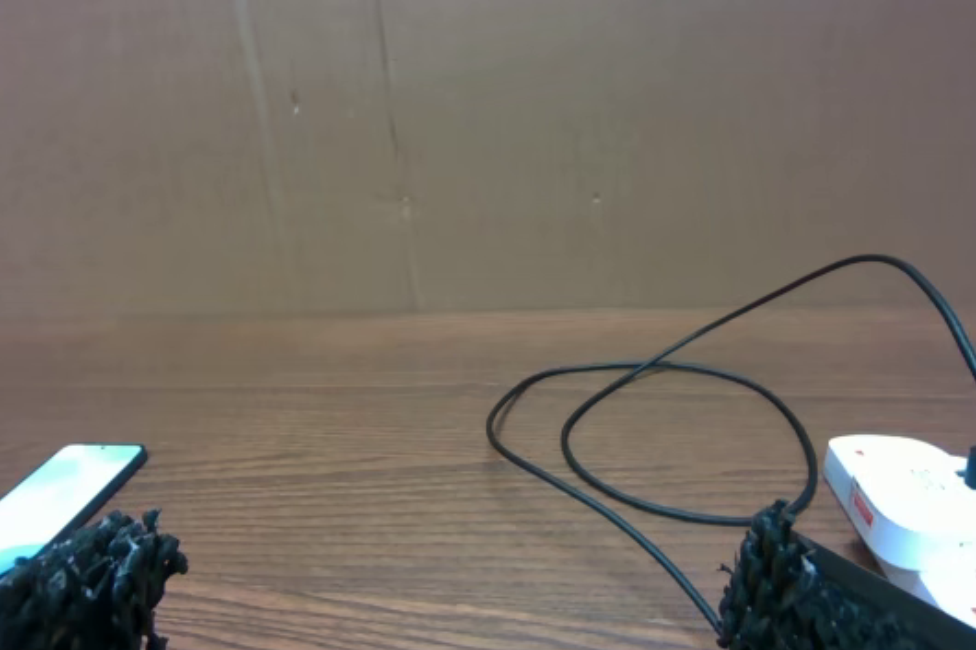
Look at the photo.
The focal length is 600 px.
From the hand's current position, the phone at (61,494) is to the left.
In the gripper's forward direction, the gap from the tips to the phone at (61,494) measures 0.25 metres.
